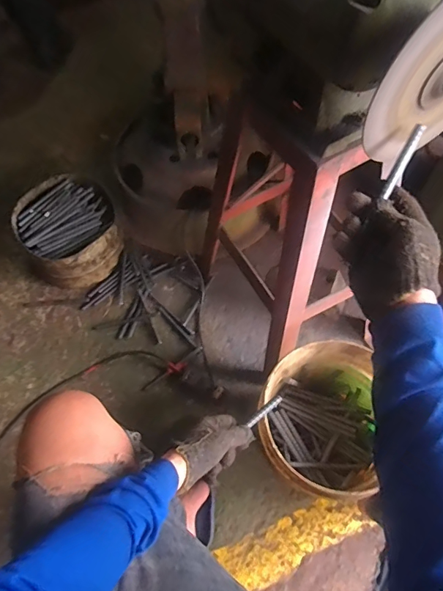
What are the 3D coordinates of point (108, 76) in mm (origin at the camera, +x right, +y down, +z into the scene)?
(-447, -860, 1673)

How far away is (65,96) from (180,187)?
83.7 centimetres

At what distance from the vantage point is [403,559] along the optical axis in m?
0.330

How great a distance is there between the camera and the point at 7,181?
1615mm

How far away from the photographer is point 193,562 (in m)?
0.524

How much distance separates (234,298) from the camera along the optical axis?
4.092 ft

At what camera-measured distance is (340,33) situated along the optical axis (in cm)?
50.1

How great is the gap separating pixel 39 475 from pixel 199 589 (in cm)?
24.0

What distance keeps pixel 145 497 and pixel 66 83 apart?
165.5 centimetres

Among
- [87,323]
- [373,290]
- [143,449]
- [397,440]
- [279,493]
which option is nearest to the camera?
[397,440]

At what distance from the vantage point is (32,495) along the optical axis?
1.758 ft

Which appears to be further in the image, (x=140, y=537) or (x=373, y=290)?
(x=140, y=537)

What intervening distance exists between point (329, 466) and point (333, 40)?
2.584ft

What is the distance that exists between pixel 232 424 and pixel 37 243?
825mm

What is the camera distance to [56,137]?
165.6 cm

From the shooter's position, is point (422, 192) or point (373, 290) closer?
point (373, 290)

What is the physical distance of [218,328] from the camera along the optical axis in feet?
3.976

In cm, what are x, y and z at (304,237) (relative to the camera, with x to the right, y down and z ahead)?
(13.9, -9.8, 72.0)

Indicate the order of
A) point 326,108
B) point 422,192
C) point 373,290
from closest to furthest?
point 373,290 → point 326,108 → point 422,192

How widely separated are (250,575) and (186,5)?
1341 mm

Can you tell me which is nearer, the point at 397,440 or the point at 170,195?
the point at 397,440

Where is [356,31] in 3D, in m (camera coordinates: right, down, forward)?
(0.152, -0.298, 0.482)

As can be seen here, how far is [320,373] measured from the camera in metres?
0.986
